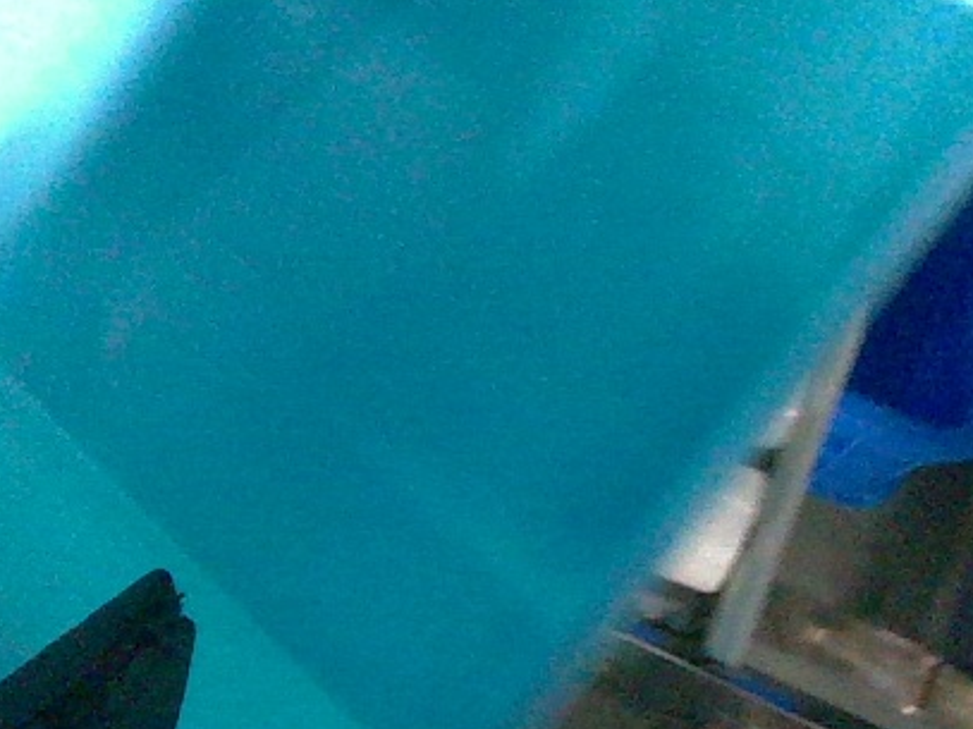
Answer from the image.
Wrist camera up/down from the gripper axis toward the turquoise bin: Up.
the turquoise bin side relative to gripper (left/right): Left.
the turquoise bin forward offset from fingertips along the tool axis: 173 mm.
